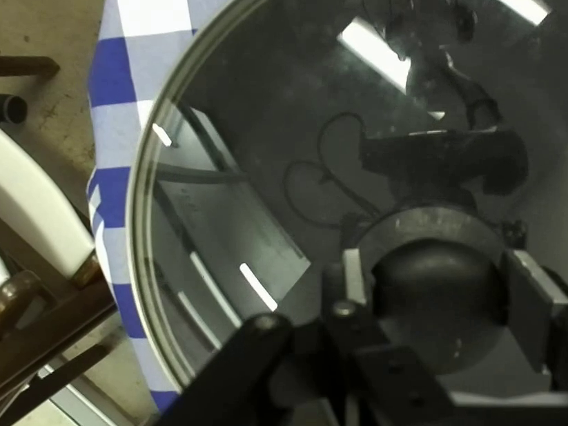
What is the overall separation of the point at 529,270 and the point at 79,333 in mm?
683

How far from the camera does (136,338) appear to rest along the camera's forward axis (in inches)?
14.44

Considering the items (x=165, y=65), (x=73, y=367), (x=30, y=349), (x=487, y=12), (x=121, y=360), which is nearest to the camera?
(x=487, y=12)

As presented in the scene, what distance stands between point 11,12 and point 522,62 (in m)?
1.22

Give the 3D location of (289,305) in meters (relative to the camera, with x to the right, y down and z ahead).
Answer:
(0.003, 0.042, 0.228)

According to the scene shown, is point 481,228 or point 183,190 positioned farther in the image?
point 183,190

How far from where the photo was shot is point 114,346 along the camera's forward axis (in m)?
1.24

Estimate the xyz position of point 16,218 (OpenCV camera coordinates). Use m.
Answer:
(-0.361, 0.008, 0.734)

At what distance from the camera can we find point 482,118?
0.652 feet

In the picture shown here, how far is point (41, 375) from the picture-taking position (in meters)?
1.05

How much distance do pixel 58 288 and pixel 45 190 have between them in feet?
0.46

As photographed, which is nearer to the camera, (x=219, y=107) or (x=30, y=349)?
(x=219, y=107)

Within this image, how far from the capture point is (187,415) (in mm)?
91

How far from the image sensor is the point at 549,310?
0.12 meters

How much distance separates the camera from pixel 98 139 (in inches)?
13.86

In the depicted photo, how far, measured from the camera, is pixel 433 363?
15.7 centimetres

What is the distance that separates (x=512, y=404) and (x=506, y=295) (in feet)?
0.24

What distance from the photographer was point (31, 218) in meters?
0.73

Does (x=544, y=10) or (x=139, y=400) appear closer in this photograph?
(x=544, y=10)

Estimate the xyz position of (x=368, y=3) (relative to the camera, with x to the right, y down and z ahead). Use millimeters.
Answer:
(34, -83, 200)

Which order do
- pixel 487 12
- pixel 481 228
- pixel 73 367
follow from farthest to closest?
pixel 73 367 → pixel 487 12 → pixel 481 228

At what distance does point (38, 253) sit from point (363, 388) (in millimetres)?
708

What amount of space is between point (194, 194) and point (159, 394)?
0.643 feet
